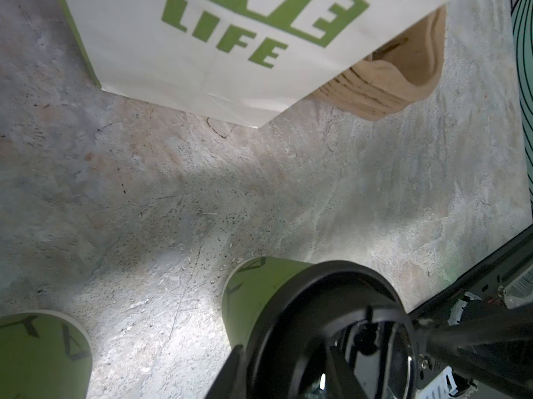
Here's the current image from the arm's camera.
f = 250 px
Seen from the wrist camera, the white paper bag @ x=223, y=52 is offset from the fingertips by 0.022 m left.
Depth-wise, along the approach, the white paper bag lies in front of the fingers by 0.059 m.
